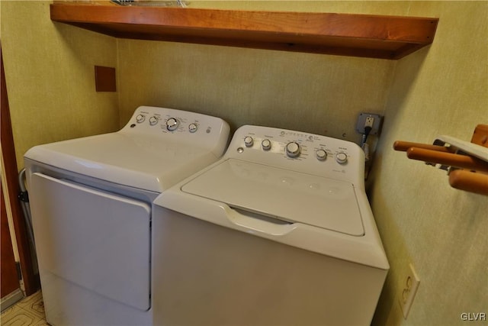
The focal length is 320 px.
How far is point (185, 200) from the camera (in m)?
1.06
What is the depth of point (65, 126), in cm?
164.8
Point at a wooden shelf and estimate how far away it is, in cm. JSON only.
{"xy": [258, 27], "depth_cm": 126.2}
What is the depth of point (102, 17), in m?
1.41
